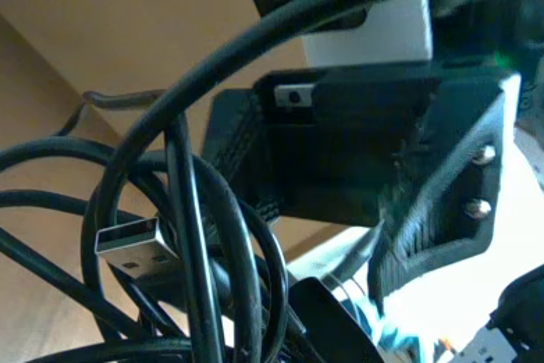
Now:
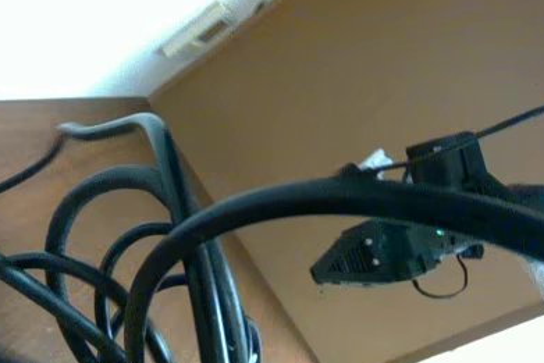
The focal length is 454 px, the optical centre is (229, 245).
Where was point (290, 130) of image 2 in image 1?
out of view
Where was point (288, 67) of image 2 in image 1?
out of view
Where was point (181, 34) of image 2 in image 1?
out of view
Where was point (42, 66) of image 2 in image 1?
out of view
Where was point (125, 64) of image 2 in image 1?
out of view
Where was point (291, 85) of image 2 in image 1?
out of view
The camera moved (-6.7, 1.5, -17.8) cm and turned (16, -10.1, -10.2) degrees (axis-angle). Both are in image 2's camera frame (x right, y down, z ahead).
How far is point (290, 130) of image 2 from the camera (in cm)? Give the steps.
Same point in image 1: out of view, so can't triangulate
Depth ≈ 99.2 cm
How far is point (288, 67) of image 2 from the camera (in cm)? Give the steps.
Same point in image 1: out of view, so can't triangulate
Depth ≈ 96.0 cm
